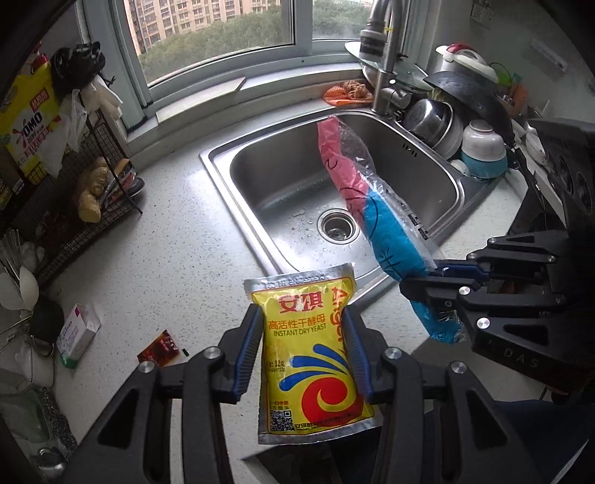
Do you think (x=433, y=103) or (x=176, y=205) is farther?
(x=433, y=103)

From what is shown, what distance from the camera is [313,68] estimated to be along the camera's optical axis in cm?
45.6

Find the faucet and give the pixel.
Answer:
(389, 57)

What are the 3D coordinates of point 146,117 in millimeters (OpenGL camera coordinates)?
(-336, 288, -343)

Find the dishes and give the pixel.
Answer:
(485, 145)

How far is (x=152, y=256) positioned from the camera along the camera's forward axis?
0.886 ft

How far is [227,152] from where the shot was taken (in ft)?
1.259

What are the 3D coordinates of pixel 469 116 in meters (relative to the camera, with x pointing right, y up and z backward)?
(0.388, 0.310, -0.348)

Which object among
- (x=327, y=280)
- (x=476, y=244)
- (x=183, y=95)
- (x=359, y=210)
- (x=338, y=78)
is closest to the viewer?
(x=327, y=280)

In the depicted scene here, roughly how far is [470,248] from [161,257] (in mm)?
458

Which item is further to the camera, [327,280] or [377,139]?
[377,139]

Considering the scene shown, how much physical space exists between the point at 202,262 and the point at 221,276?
0.111 ft

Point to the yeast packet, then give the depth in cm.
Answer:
(316,357), 9.4 cm

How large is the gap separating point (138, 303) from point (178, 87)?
46.0cm

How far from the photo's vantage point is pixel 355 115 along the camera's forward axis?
18.31 inches

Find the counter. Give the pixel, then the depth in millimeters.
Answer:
(167, 268), 262 millimeters

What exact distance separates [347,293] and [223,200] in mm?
271

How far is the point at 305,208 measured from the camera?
546 mm

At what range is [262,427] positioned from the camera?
75 millimetres

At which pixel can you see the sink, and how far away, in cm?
(219, 156), 37.7 cm

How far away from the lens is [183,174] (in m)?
0.349

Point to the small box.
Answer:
(76, 331)

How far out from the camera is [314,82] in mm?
459
